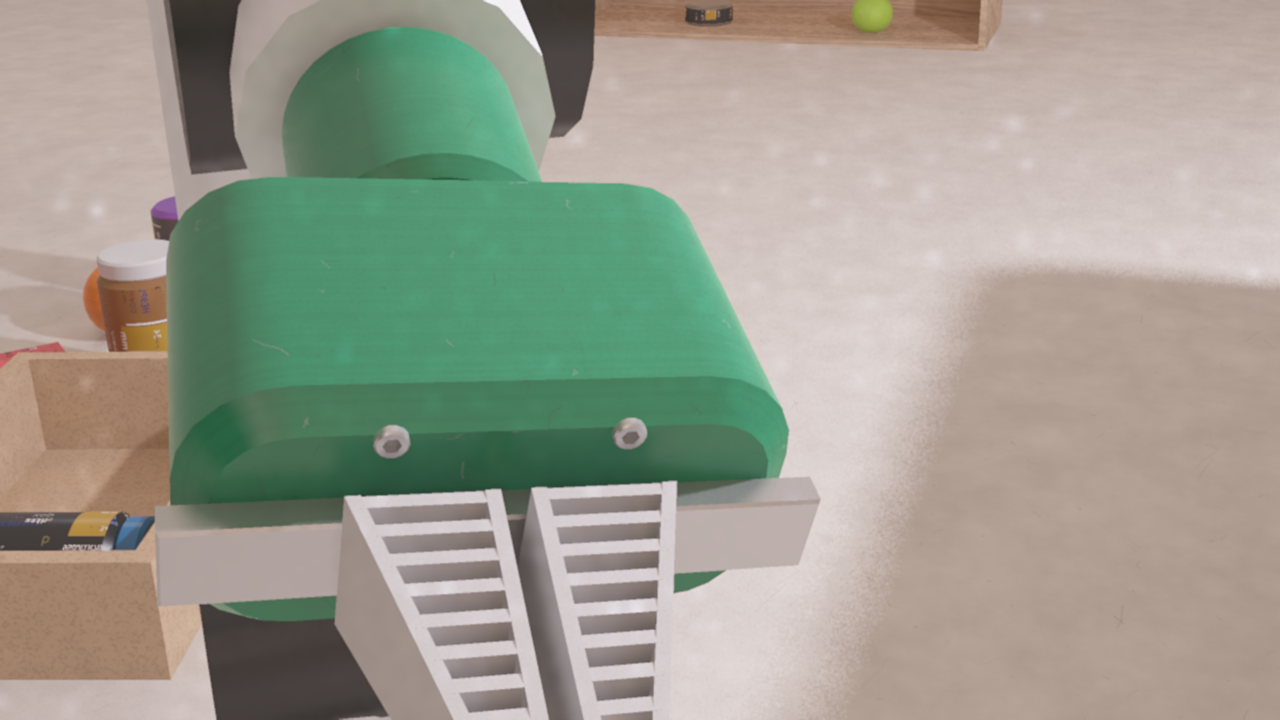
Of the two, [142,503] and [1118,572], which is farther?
[142,503]

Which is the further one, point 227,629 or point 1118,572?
point 1118,572

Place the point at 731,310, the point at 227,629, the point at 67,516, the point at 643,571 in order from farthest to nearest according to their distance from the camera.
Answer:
the point at 67,516 > the point at 227,629 > the point at 731,310 > the point at 643,571

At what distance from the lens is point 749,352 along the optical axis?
0.231 metres

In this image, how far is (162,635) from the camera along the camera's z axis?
816 millimetres

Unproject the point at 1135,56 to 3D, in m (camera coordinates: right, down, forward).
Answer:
(0.778, -0.477, 2.339)

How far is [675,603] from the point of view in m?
0.889

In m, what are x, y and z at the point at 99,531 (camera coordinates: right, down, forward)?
(-0.311, 0.099, 0.856)

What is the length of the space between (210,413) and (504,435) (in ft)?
0.131

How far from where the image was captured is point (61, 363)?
1071 millimetres

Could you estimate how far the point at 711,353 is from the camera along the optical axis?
0.223 m

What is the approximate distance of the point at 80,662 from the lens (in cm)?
82.5

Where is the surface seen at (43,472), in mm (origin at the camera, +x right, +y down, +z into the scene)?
(-426, 80, 1063)

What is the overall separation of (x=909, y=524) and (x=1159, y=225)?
720mm

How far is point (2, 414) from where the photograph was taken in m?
1.030

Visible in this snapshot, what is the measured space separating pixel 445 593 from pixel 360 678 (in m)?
0.405

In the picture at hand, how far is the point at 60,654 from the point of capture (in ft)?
2.700

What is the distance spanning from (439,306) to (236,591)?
5.0 centimetres

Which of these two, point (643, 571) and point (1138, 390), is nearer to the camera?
point (643, 571)

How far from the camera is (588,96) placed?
2.162 meters

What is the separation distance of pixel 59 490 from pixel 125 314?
172 millimetres

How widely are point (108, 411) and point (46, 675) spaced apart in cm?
29.6

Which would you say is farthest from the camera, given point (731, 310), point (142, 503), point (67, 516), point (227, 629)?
point (142, 503)
